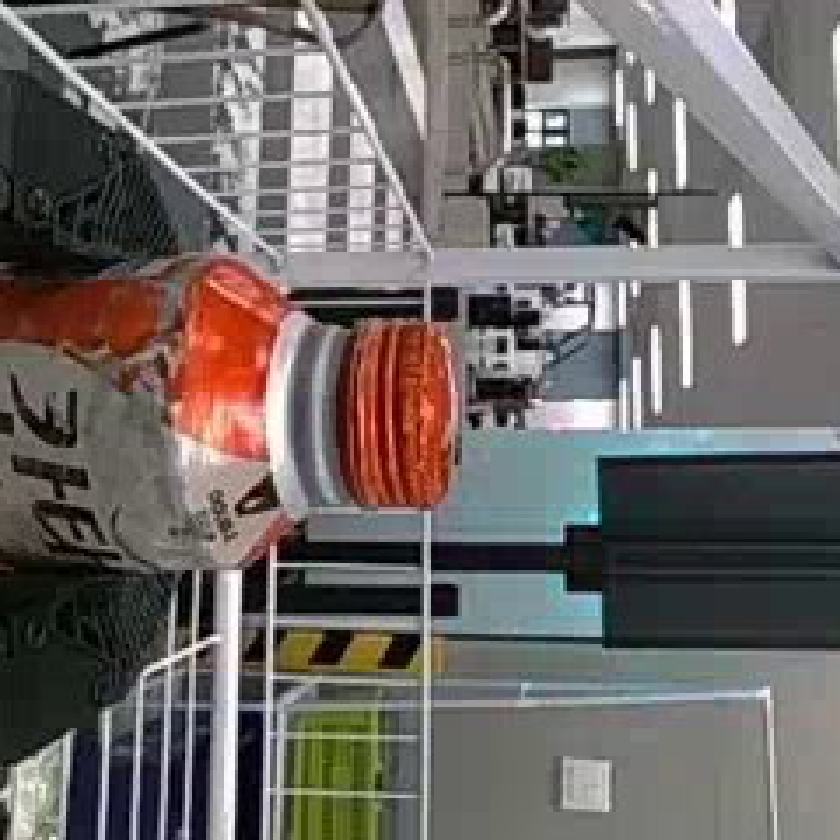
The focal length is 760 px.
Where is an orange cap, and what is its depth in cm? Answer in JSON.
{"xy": [400, 414], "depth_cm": 13.5}
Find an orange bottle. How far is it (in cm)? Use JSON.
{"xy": [12, 421], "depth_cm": 13.1}
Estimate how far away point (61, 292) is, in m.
0.137
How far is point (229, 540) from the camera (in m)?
0.136
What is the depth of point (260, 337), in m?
0.136
